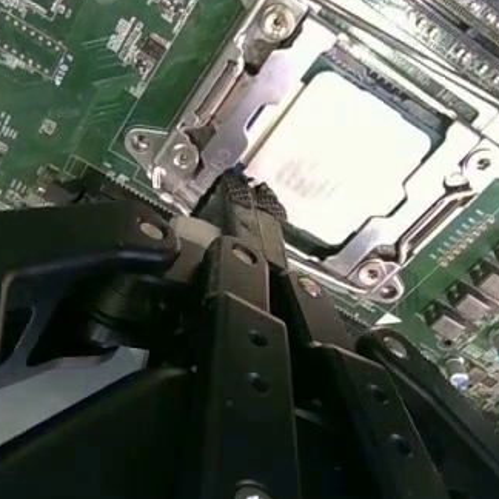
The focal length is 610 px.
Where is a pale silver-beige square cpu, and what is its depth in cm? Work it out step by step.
Location: (345, 156)
Edges: (291, 224), (384, 103)
Span in the image = √((384 - 291)² + (224 - 103)²) = 153 px
True span ≈ 4.3 cm
Distance = focal length × true span / span in the image = 610 × 4.3 / 153 = 17.1 cm
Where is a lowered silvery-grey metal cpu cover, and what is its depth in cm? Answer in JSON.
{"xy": [248, 34], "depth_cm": 15.5}
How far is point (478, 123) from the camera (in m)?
0.165
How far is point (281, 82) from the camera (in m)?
0.159
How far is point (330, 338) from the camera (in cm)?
11.0
